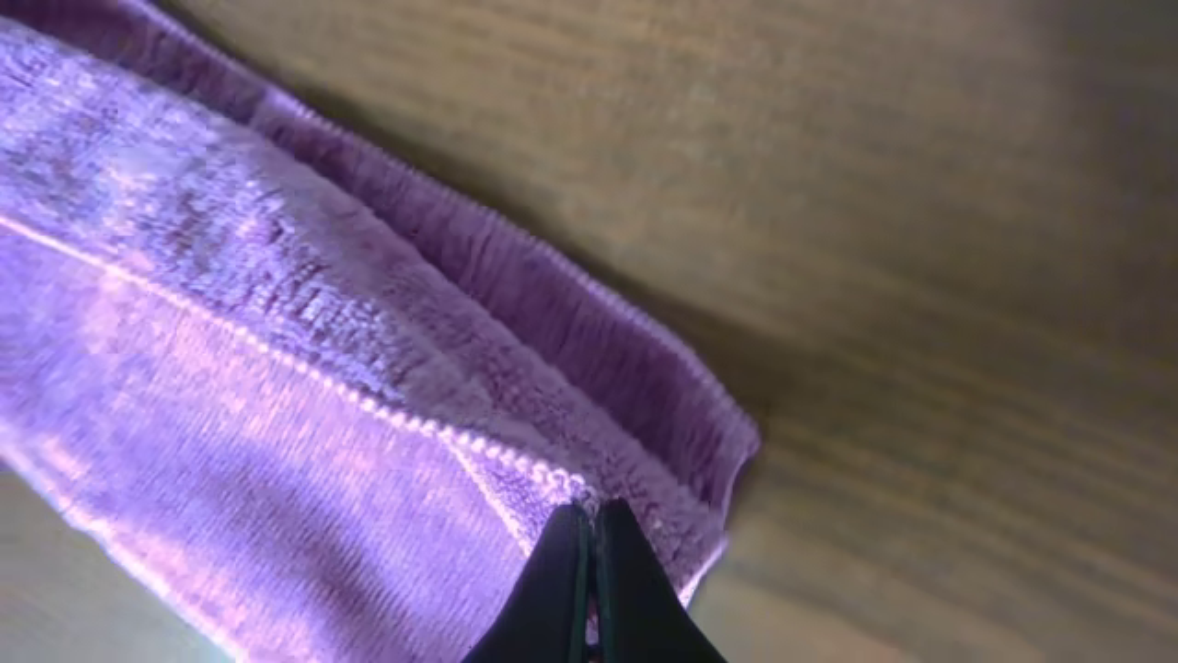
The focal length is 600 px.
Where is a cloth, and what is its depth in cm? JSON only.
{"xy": [242, 350], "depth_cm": 15.4}
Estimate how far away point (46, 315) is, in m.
0.17
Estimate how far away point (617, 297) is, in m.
0.14
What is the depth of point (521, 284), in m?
0.14
